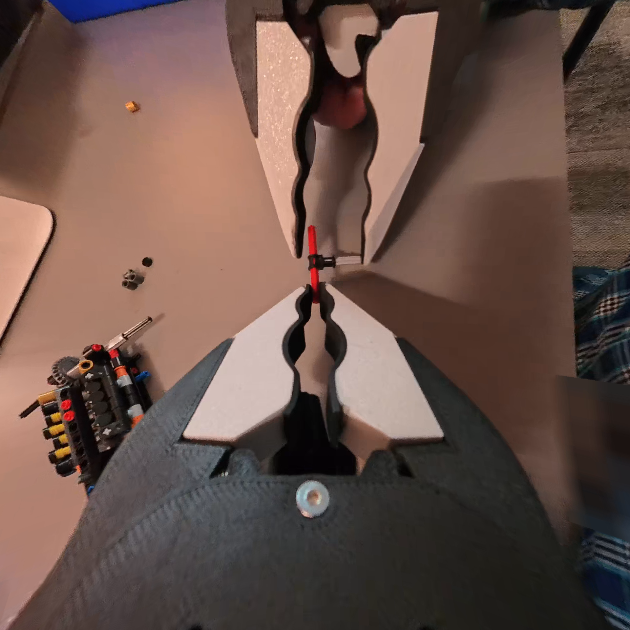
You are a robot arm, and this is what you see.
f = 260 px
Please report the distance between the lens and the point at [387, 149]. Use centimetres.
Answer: 11.9 cm
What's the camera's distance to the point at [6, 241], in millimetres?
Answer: 276 mm
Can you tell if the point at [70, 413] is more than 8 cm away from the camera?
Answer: yes
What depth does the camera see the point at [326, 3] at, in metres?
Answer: 0.109 m
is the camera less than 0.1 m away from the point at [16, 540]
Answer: no
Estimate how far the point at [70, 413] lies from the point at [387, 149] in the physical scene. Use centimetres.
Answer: 23.5 cm
